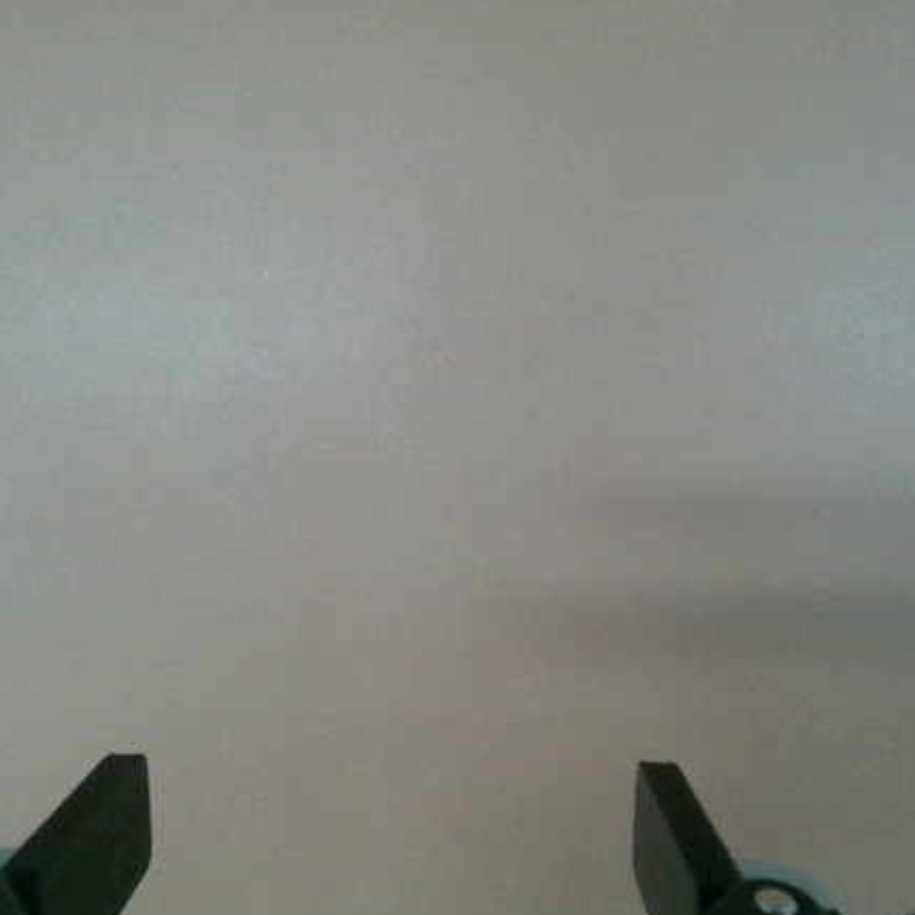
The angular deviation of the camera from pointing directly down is 3 deg.
